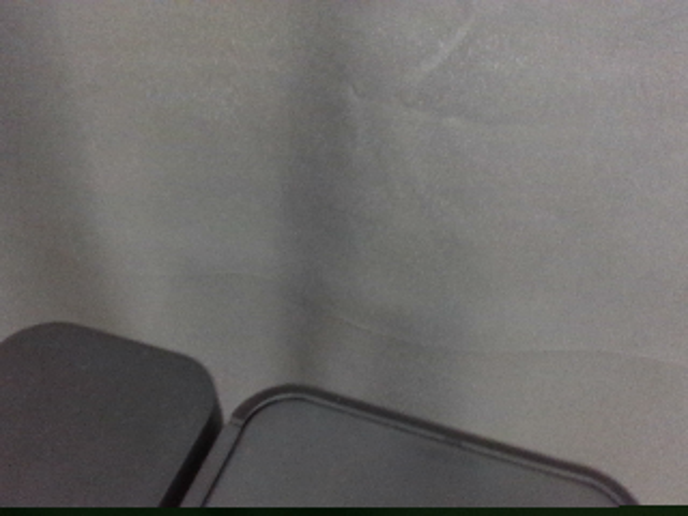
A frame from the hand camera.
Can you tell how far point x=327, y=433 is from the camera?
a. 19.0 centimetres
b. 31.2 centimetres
a. 19.0 centimetres
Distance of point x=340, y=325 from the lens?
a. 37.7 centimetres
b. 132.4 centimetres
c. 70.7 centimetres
a. 37.7 centimetres
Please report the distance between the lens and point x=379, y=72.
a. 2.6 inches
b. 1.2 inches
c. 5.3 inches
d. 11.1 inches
d. 11.1 inches
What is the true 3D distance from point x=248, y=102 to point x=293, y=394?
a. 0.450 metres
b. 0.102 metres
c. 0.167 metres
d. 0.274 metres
c. 0.167 metres
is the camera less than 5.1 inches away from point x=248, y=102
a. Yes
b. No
b. No
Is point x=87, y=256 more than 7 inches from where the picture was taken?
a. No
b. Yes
b. Yes
